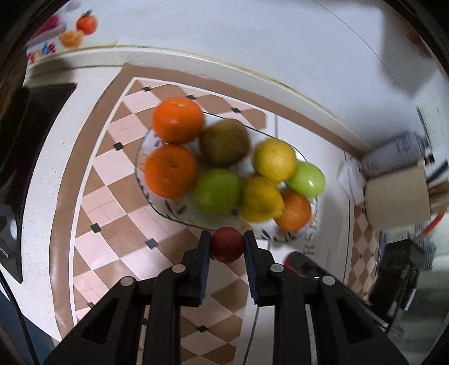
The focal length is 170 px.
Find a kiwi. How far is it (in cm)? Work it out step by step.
Position in the image: (224, 142)
Opposite edges: (200, 155), (248, 132)
Span in pixels = √((248 − 200)² + (155 − 132)²) = 53 px
Real span ≈ 6.6 cm
Depth = focal length × real span / span in pixels = 170 × 6.6 / 53 = 21.2 cm
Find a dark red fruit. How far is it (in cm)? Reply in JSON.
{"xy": [226, 245], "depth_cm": 10.9}
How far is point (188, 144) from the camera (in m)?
0.213
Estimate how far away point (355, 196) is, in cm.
34.0
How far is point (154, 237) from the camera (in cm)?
20.5
